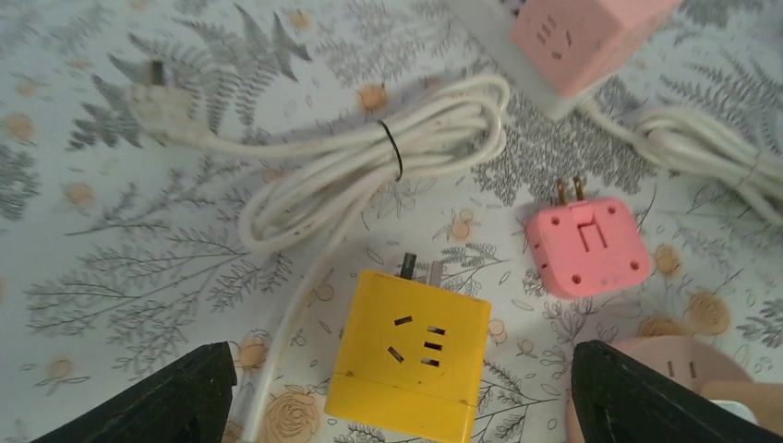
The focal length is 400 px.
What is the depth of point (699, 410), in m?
0.060
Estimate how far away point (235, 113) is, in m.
0.252
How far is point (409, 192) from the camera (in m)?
0.250
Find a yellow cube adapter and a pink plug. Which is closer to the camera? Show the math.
Yellow cube adapter: pixel (406, 377), depth ≈ 15.7 cm
Pink plug: pixel (591, 258), depth ≈ 23.3 cm
Compare the depths: 15.7 < 23.3
Closer to the camera: yellow cube adapter
